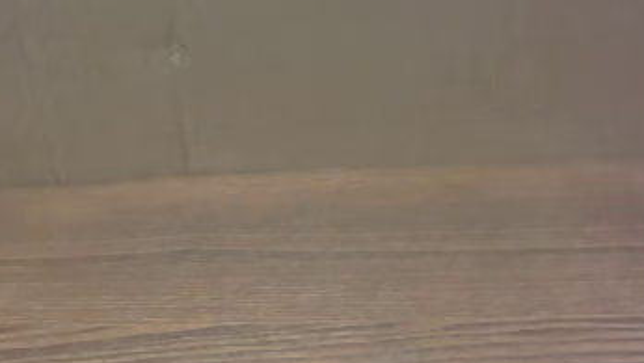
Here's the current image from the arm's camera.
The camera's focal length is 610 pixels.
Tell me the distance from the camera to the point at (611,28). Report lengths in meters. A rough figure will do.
0.59
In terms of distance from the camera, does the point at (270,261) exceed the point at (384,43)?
No.
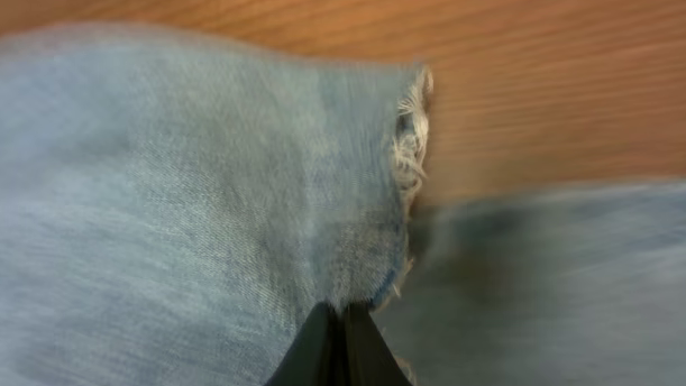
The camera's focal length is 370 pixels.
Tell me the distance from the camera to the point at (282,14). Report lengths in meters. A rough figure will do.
0.17
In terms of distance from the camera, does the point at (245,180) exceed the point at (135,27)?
No.
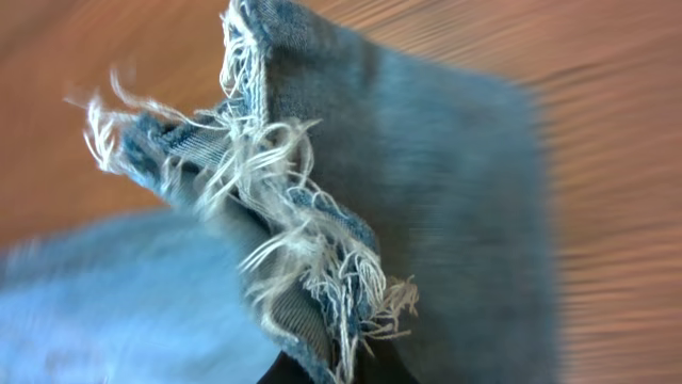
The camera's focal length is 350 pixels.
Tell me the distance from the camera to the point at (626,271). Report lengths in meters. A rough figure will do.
0.24
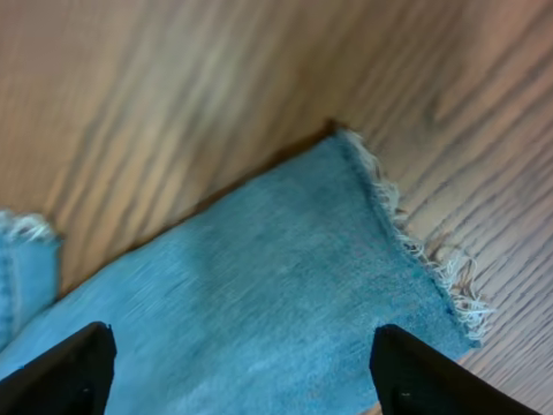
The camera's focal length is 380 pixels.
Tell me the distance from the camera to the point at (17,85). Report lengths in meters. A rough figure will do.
0.15
